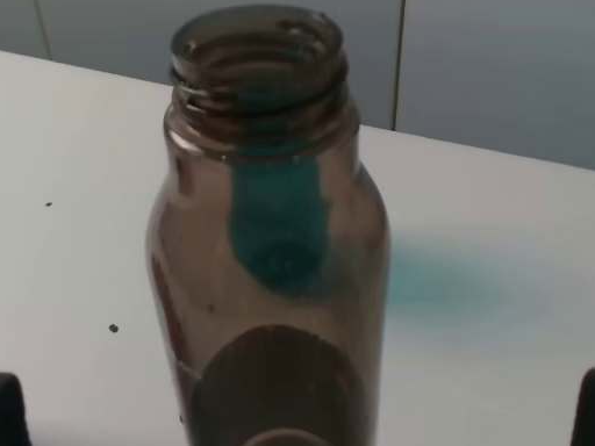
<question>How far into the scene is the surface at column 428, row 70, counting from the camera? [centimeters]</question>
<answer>63.4</answer>
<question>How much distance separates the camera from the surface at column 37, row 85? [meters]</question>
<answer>0.563</answer>
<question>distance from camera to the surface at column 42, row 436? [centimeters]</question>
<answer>32.9</answer>
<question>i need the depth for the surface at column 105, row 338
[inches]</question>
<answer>14.7</answer>
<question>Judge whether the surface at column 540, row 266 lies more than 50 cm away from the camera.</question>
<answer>No</answer>
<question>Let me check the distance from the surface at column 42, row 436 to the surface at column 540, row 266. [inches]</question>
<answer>11.4</answer>
